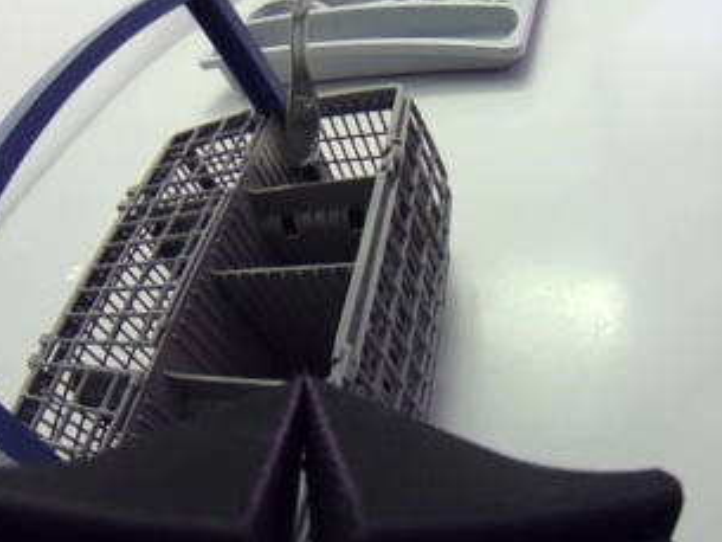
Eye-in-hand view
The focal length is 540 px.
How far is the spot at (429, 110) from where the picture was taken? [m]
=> Roughly 0.444 m.
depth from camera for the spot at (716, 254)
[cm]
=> Maybe 26.4 cm.
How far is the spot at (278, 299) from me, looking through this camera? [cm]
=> It's about 22.5 cm away.
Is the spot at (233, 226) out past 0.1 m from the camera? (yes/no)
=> yes
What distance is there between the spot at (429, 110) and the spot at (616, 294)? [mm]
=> About 241 mm, straight-line.
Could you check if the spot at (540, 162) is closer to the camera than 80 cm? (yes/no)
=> yes
